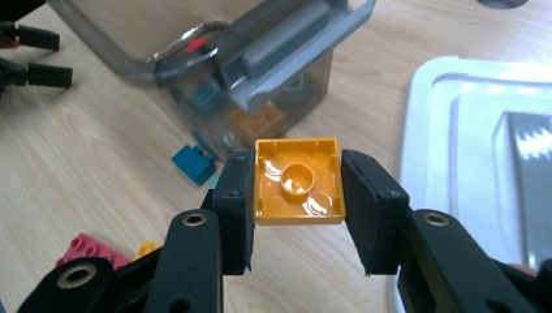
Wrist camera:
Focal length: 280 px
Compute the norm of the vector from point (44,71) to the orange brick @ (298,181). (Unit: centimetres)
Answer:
About 34.6 cm
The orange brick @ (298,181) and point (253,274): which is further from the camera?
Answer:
Point (253,274)
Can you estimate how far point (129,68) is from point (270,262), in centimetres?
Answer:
About 14.9 cm
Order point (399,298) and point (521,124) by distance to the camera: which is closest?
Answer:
Point (399,298)
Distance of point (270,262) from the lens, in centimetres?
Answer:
About 19.9 cm
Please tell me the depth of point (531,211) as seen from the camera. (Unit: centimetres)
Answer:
About 17.8 cm
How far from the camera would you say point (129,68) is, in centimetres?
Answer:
About 12.6 cm
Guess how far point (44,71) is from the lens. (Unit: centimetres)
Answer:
About 30.4 cm
